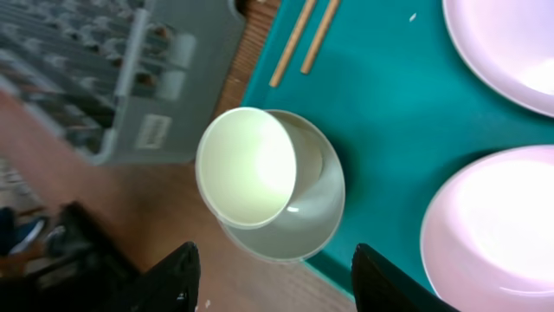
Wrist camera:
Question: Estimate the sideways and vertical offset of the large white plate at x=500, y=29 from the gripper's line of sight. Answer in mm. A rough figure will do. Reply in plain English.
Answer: 150 millimetres to the right and 70 millimetres up to line up with the large white plate at x=500, y=29.

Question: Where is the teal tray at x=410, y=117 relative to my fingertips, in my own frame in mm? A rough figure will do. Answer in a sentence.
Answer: I'd say 105 millimetres to the right, 7 millimetres up and 139 millimetres forward.

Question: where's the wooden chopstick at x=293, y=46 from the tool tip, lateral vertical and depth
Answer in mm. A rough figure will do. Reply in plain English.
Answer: Looks like 15 millimetres to the right, 55 millimetres up and 200 millimetres forward.

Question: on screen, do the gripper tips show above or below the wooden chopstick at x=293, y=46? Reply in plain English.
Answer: The gripper tips appear below the wooden chopstick at x=293, y=46 in the picture.

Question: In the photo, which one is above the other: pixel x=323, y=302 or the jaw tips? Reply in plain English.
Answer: In the photo, the jaw tips are above pixel x=323, y=302.

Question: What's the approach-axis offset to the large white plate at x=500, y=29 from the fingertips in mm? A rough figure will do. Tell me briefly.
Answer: Still 132 millimetres.

